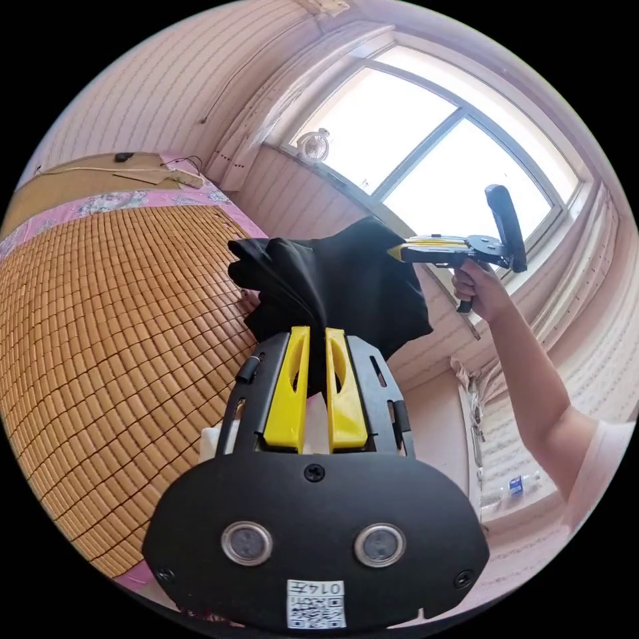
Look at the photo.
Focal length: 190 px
Q: Please tell me the depth of point (289, 461) as seen from the camera. (in centimetres)
A: 4.8cm
